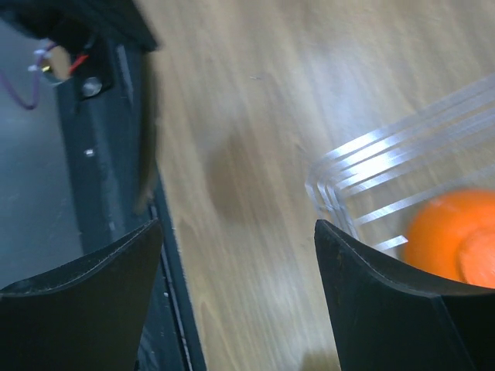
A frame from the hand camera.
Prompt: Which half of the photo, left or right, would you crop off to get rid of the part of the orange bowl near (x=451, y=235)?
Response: Right.

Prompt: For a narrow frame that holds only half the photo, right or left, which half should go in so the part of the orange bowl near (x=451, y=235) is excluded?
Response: Left.

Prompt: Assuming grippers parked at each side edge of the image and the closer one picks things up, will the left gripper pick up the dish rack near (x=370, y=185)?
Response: No.

